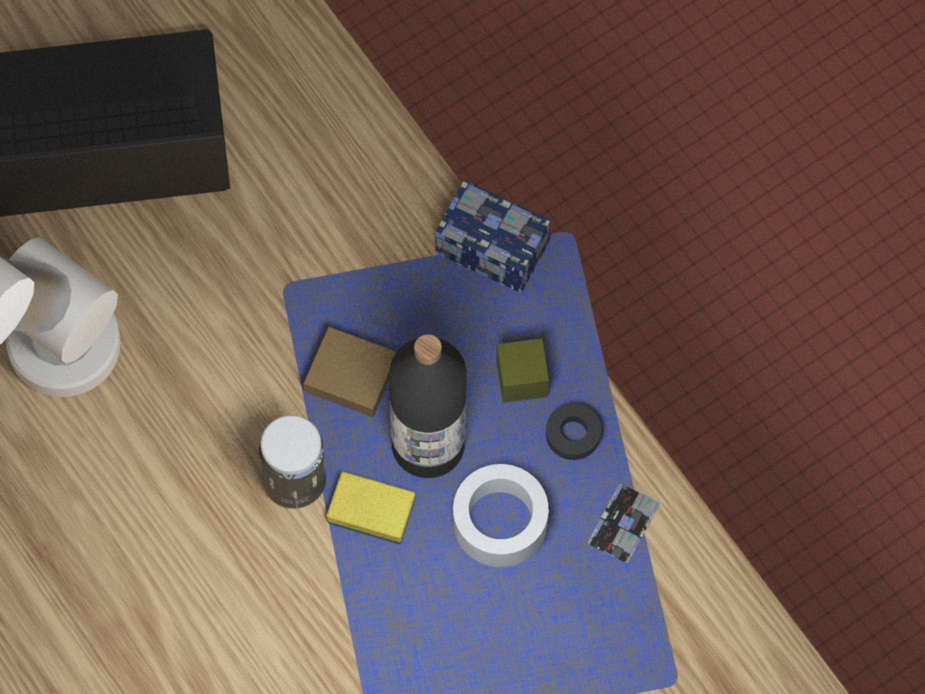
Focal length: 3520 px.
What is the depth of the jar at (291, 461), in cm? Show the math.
Actual size ≈ 7.3 cm
Endpoints: (261, 464), (324, 459)
Apparent size = √((324 - 261)² + (464 - 459)²) = 63 px
Depth = focal length · actual size / apparent size = 3520 · 7.3 / 63 = 407.9 cm
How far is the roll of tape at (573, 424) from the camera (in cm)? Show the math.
Actual size ≈ 7.0 cm
Endpoints: (573, 403), (573, 459)
Apparent size = 459 - 403 = 56 px
Depth = focal length · actual size / apparent size = 3520 · 7.0 / 56 = 440.0 cm
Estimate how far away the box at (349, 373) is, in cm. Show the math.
Actual size ≈ 8.5 cm
Endpoints: (338, 403), (362, 339)
Apparent size = √((362 - 338)² + (403 - 339)²) = 68 px
Depth = focal length · actual size / apparent size = 3520 · 8.5 / 68 = 440.0 cm
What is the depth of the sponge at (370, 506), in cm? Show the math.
Actual size ≈ 9.4 cm
Endpoints: (333, 496), (409, 518)
Apparent size = √((409 - 333)² + (518 - 496)²) = 79 px
Depth = focal length · actual size / apparent size = 3520 · 9.4 / 79 = 418.8 cm
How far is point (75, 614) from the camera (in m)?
4.141
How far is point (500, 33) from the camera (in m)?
5.125
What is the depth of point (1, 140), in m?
4.354
